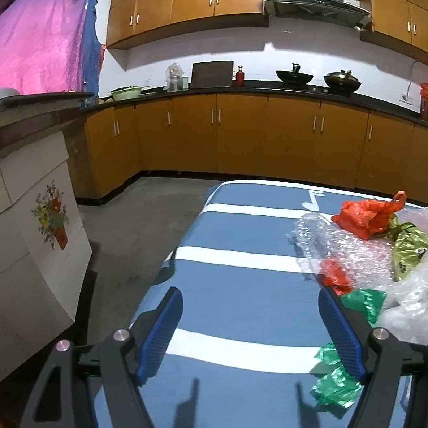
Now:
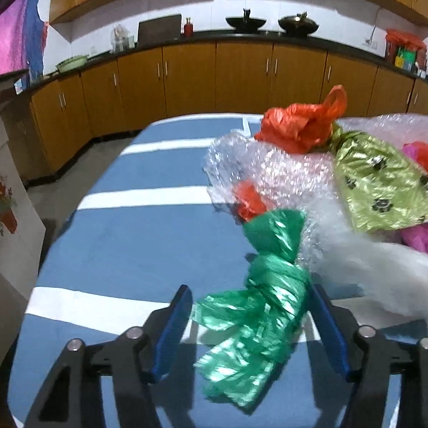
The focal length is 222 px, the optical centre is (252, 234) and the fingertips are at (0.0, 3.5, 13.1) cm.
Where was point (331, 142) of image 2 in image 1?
[389, 230]
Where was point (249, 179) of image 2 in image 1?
[338, 261]
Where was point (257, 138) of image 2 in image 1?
[335, 222]
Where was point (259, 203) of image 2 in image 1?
[344, 279]
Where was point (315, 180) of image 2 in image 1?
[380, 264]
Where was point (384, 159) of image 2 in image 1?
[426, 250]
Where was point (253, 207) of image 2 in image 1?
[339, 282]
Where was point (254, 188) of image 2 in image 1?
[341, 268]
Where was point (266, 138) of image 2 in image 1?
[344, 225]
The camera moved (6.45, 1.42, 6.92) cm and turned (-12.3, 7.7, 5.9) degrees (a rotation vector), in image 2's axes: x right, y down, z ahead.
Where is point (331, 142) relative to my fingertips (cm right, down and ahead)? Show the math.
Same point in image 1: (389, 230)
Lens distortion: too large to triangulate
Depth by eye ≈ 20.2 cm
Right of the camera ≈ 8.0 cm
Down from the camera ≈ -9.4 cm
From the fingertips = (right, down, depth) − fingertips = (8.0, -9.4, 20.2) − (0.0, 3.5, 13.1) = (8.0, -12.9, 7.1) cm
Would the fingertips close on that exact spot? no
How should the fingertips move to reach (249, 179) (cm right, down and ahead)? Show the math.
Same point in image 1: (338, 261)
Lens distortion: too large to triangulate
Depth by eye ≈ 17.7 cm
Right of the camera = (x − centre x) × depth / focal length = (249 − 252) × 17.7 / 222 = -0.2 cm
Down from the camera = (y − centre y) × depth / focal length = (179 − 234) × 17.7 / 222 = -4.4 cm
From the fingertips = (right, down, depth) − fingertips = (-0.2, -4.4, 17.7) − (0.0, 3.5, 13.1) = (-0.2, -7.9, 4.6) cm
Would the fingertips close on that exact spot? no
